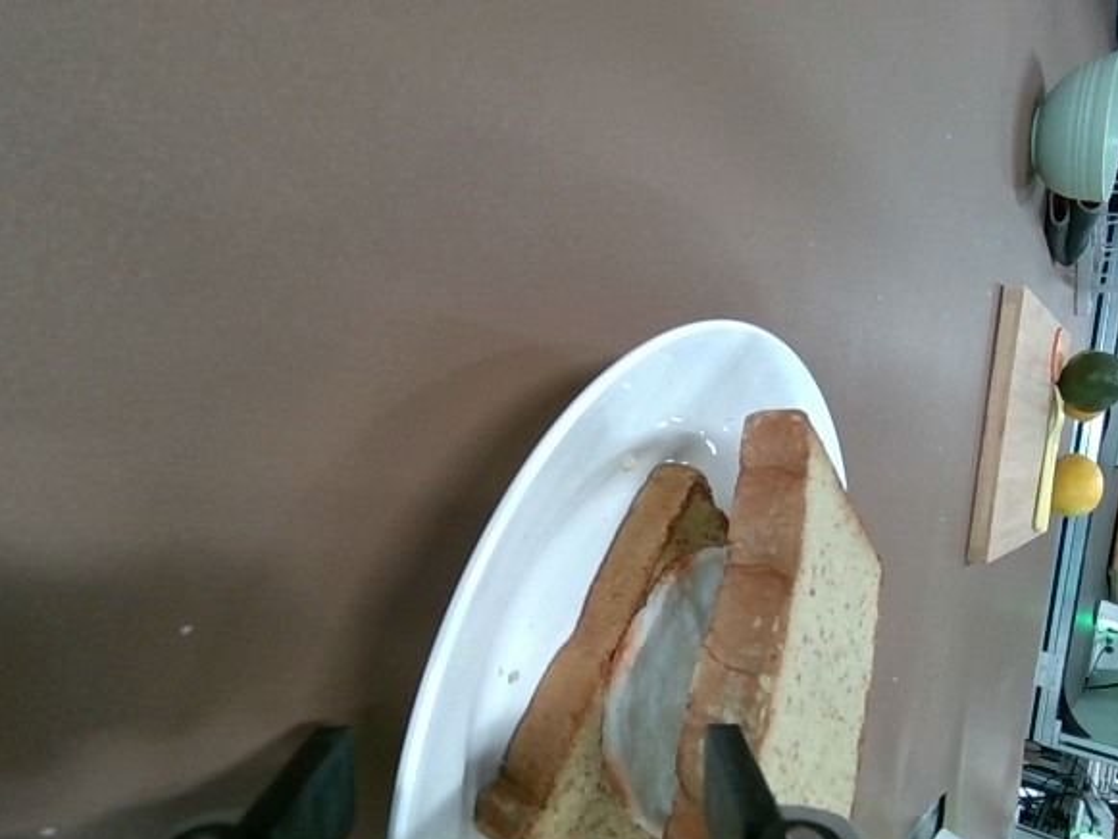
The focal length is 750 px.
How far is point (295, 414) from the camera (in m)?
0.142
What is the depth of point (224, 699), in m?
0.138
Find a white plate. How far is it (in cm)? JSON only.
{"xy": [674, 403], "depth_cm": 19.9}
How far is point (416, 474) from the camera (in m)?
0.166
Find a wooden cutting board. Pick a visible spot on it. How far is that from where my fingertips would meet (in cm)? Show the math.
Where the fingertips would meet: at (529, 752), depth ≈ 16.4 cm
Wooden cutting board: at (1020, 376), depth ≈ 64.6 cm
Ahead = object depth − fingertip depth = 64.6 − 16.4 = 48.2 cm
Right of the fingertips ≈ 39.9 cm
Down from the fingertips ≈ -14.5 cm
Straight-line distance = √(ahead² + right² + down²) = √(48.2² + 39.9² + (-14.5)²) = 64.2 cm
